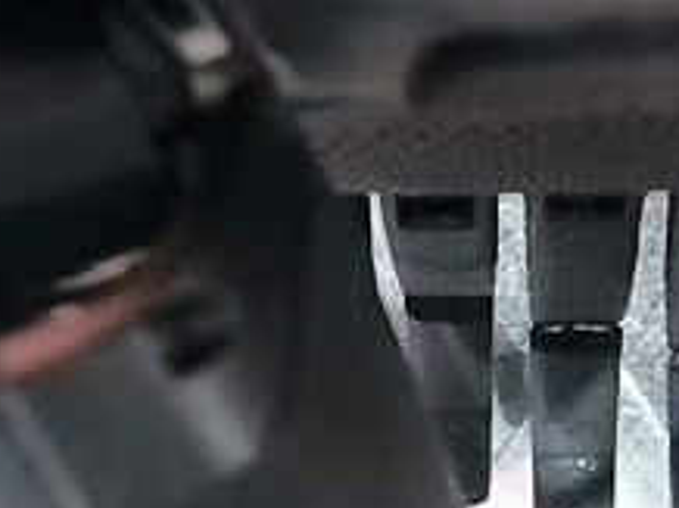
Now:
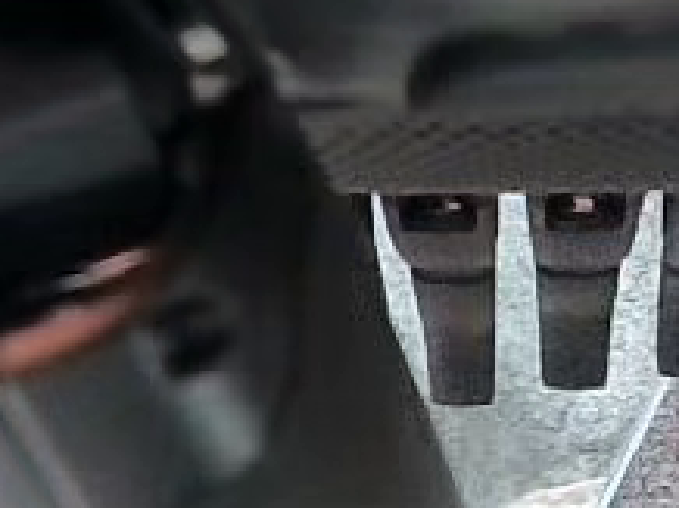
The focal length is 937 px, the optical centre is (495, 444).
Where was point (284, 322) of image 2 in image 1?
on the gripper
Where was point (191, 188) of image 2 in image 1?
on the gripper
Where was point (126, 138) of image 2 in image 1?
on the gripper
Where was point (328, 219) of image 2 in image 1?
on the gripper
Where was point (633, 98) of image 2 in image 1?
on the gripper
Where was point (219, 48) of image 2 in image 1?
on the gripper
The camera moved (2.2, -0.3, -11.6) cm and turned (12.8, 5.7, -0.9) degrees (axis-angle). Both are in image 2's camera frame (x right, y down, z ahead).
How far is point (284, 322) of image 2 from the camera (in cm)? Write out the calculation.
Match in image 1: it moves with the camera, so can't triangulate
Depth ≈ 7.0 cm
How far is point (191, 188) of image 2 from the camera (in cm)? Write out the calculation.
Match in image 1: it moves with the camera, so can't triangulate
Depth ≈ 6.5 cm
